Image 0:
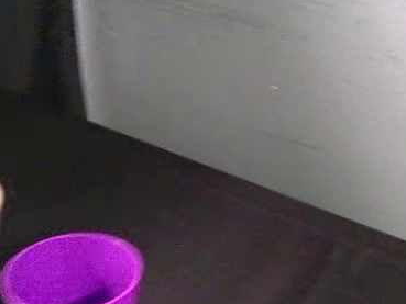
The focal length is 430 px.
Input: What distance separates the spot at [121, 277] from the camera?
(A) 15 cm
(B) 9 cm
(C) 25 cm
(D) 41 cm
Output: C
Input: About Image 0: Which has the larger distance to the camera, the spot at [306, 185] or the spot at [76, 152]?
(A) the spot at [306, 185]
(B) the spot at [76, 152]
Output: A
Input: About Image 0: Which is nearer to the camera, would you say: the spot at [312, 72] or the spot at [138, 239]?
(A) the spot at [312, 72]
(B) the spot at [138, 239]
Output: B
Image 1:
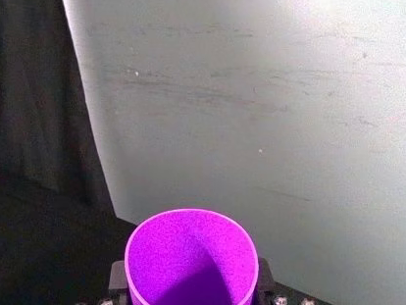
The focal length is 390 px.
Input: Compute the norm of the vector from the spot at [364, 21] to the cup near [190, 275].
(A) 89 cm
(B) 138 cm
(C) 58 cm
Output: C
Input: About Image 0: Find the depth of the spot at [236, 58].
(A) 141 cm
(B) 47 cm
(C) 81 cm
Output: C
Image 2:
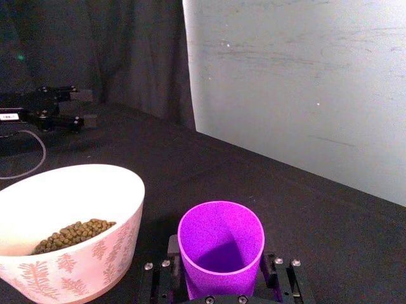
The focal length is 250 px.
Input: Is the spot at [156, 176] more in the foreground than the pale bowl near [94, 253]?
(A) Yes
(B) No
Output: B
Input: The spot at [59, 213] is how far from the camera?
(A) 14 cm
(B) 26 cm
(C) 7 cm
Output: B
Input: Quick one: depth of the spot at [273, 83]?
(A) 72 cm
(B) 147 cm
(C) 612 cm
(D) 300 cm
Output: A
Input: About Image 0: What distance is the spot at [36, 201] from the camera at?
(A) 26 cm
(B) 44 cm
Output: B
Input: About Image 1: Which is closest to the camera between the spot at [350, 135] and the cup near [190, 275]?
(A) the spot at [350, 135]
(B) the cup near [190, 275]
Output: B
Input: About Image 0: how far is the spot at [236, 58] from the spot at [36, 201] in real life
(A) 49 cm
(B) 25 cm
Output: A
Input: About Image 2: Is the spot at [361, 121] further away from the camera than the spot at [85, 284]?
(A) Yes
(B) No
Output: A
